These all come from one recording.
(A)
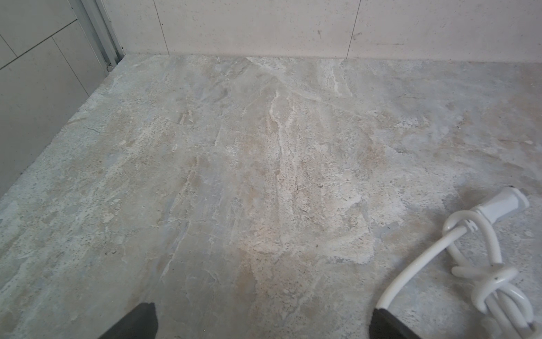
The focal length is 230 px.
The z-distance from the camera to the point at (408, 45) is 394mm.
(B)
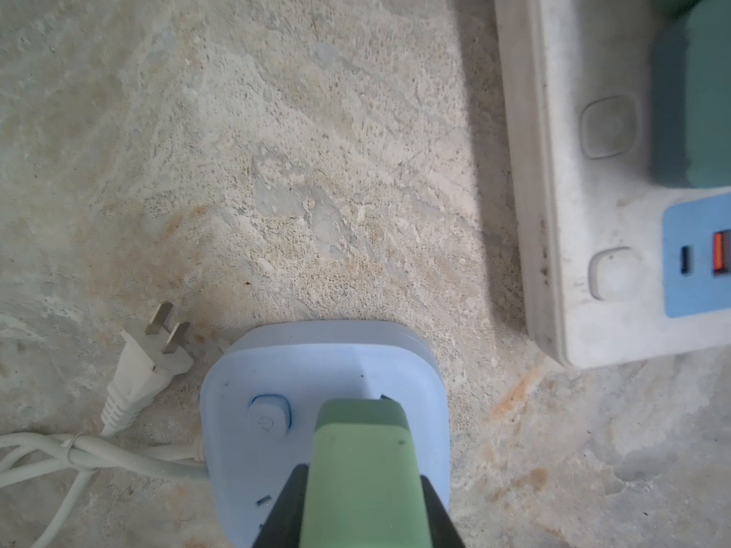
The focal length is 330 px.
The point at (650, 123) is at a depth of 103mm.
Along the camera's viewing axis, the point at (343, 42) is 130mm out.
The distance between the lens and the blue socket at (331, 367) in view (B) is 119mm.
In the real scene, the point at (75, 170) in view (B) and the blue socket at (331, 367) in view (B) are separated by 137mm, point to point.
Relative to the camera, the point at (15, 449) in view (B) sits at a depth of 167mm.
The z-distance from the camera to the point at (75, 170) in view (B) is 142mm.
